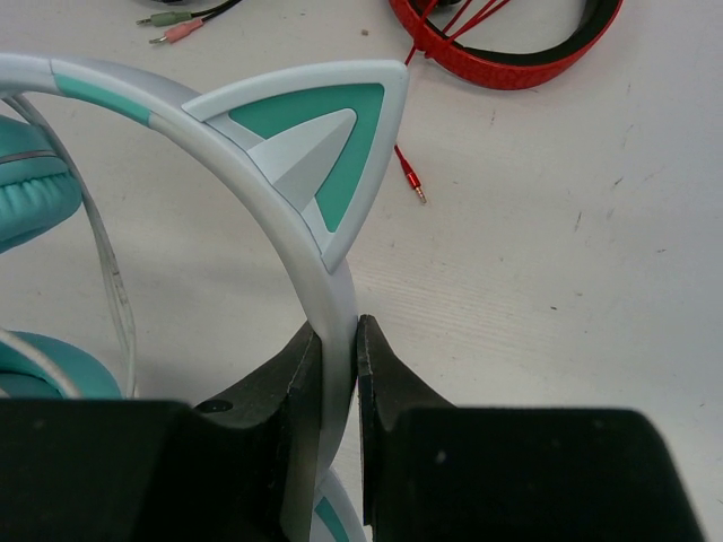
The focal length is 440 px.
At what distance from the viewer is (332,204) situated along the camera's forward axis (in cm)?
11.1

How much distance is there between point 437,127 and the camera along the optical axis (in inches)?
13.76

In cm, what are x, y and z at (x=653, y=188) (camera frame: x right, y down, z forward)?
(22.2, -6.8, 33.3)

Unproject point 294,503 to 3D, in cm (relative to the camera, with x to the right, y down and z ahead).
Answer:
(-1.2, 4.0, 7.8)

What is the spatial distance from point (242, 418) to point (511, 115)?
34.6cm

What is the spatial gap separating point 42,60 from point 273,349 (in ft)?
0.838

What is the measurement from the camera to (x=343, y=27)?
0.367 meters

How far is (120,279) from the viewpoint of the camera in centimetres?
34.6

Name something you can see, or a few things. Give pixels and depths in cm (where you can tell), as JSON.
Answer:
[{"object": "cat-ear point", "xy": [327, 136], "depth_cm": 10.5}, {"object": "teal ear cup", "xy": [34, 185], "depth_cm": 12.8}, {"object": "white headband", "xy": [295, 243], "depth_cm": 11.2}, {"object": "thin white cable", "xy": [113, 282]}]

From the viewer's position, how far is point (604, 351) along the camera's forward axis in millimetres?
318

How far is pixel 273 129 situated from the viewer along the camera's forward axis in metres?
0.105

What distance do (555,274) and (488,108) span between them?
5.53 inches

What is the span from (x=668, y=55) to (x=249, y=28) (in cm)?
34.1

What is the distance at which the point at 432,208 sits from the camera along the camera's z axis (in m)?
0.341

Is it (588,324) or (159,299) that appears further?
(159,299)

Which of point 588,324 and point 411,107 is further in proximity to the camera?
point 411,107

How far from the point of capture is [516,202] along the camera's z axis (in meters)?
0.337
